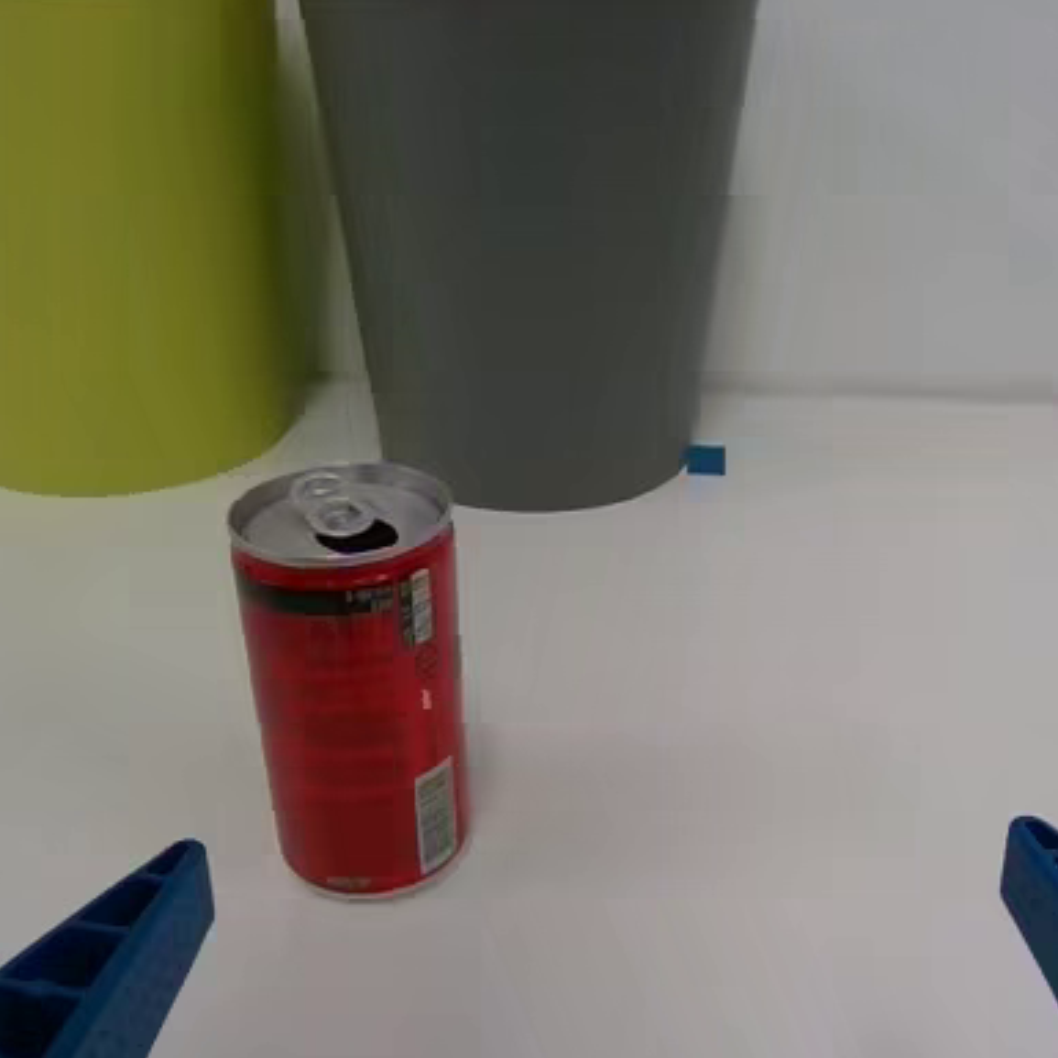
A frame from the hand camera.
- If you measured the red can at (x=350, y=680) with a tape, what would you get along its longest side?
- around 11.0 centimetres
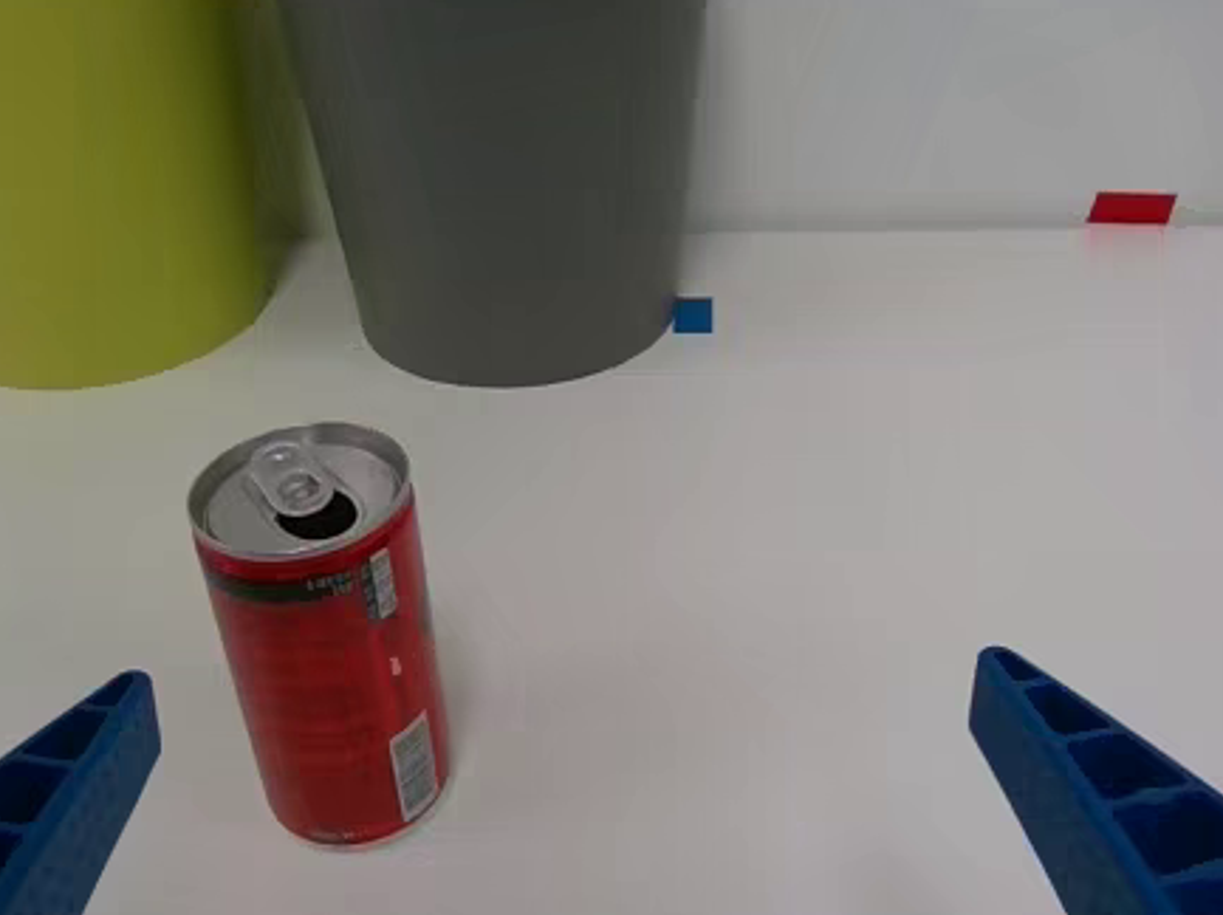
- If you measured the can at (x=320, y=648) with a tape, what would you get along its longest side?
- around 11.0 centimetres
